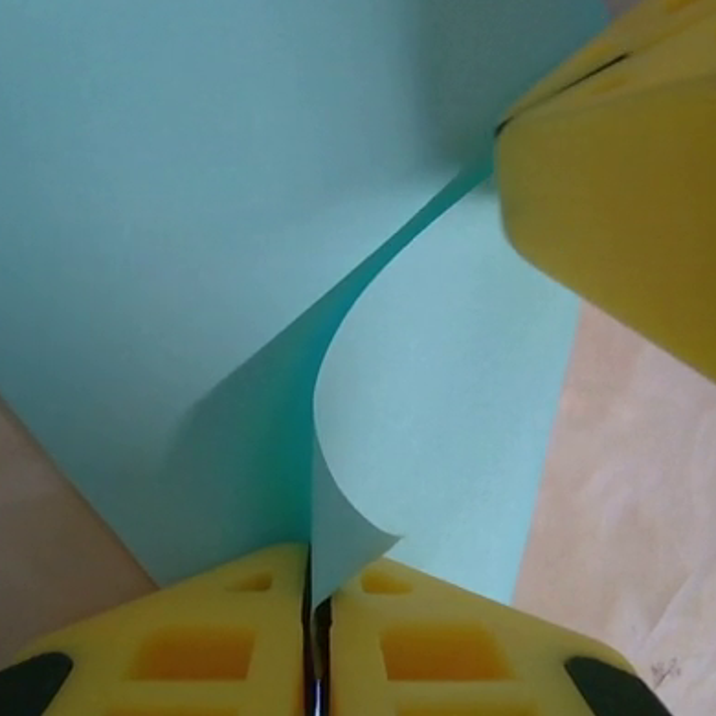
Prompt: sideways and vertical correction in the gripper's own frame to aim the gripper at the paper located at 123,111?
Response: left 20mm and up 59mm

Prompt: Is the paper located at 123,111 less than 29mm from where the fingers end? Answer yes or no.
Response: no

